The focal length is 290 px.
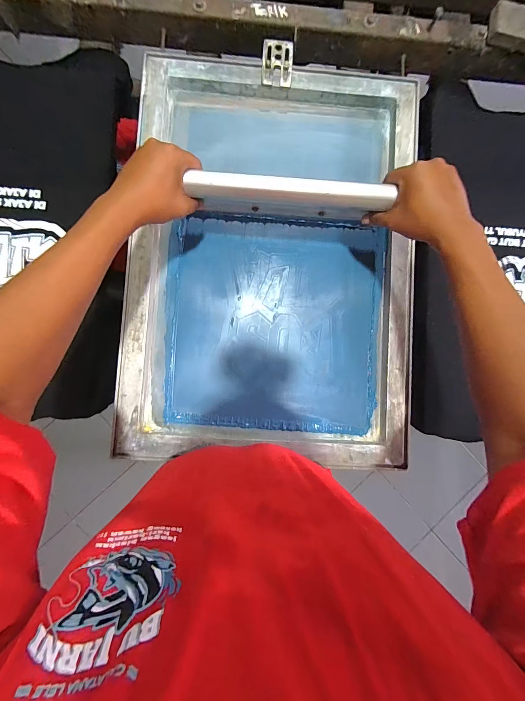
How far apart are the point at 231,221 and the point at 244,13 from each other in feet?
1.13

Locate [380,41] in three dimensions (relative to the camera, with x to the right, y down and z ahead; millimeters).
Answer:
(210, -550, 518)

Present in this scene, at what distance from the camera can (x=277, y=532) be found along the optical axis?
248mm

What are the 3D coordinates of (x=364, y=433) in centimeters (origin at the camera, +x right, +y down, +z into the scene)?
(17.5, 14.3, 50.1)

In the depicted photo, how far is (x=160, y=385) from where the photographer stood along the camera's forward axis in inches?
19.40

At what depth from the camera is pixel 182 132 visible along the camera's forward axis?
51.0 centimetres

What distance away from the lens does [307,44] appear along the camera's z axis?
1.696 feet

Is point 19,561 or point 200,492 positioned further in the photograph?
point 200,492

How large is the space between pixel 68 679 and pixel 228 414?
0.35m

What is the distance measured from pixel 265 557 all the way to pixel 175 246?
46.7 centimetres

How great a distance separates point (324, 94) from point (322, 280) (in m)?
0.33

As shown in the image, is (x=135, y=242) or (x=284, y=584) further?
(x=135, y=242)

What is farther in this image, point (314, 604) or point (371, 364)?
point (371, 364)

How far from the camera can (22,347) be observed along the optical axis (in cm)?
24.5

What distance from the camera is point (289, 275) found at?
513 mm

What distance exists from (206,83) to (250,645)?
722 millimetres

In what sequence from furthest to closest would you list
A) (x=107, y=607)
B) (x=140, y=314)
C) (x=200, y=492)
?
(x=140, y=314)
(x=200, y=492)
(x=107, y=607)

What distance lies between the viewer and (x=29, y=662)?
0.15 meters

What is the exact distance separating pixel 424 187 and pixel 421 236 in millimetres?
54

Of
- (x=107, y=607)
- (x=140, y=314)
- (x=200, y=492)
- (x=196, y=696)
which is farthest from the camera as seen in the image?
(x=140, y=314)

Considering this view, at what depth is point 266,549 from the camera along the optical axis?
227mm

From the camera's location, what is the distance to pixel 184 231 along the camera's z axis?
19.96 inches

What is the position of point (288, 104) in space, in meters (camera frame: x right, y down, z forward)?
(0.047, -0.443, 0.525)
